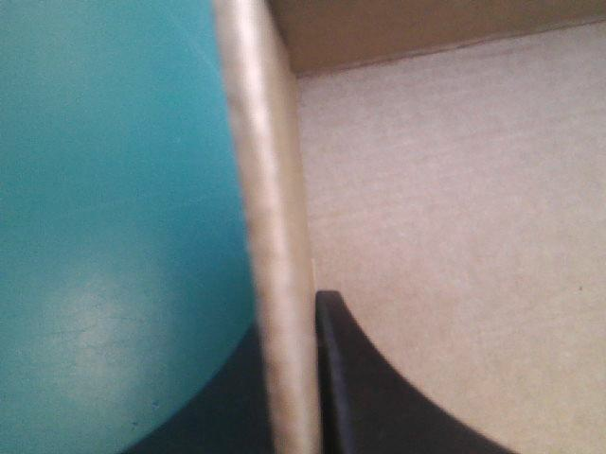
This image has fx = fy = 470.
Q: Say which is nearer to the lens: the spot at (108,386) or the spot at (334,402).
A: the spot at (334,402)
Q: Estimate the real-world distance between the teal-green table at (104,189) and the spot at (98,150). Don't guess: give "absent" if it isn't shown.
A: 2.0 cm
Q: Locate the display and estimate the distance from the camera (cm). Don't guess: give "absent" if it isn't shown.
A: absent
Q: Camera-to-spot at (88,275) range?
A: 23.5 cm
